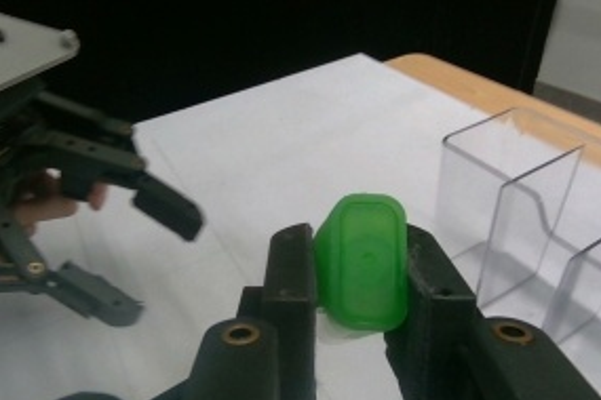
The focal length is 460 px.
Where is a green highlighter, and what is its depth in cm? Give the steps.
Location: (361, 234)
Endpoints: (360, 194), (360, 329)
Size in the image = 329 - 194 = 135 px
Physical size ≈ 2.7 cm
Depth = focal length × physical size / size in the image = 460 × 2.7 / 135 = 9.2 cm
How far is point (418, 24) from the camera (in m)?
1.290
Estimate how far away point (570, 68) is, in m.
1.849
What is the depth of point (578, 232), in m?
0.261
